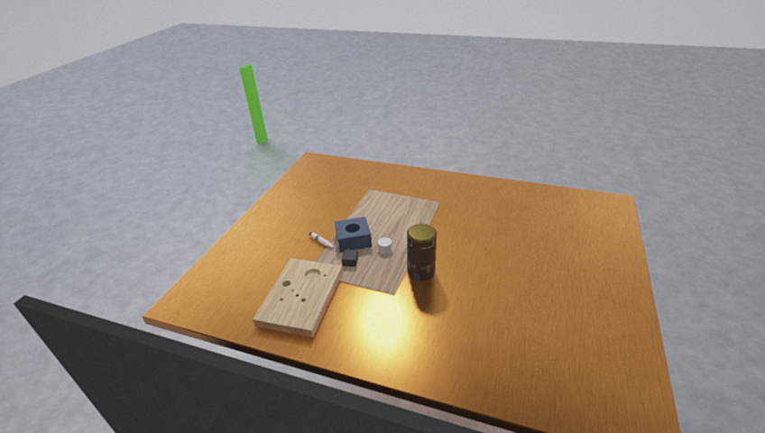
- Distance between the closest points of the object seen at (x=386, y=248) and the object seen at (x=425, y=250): 6.8 cm
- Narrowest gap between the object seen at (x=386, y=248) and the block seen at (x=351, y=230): 1.8 cm
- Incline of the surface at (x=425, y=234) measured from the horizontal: 1°
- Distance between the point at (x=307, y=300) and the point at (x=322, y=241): 21.2 cm
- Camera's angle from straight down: 54°
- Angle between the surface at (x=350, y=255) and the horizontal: 3°
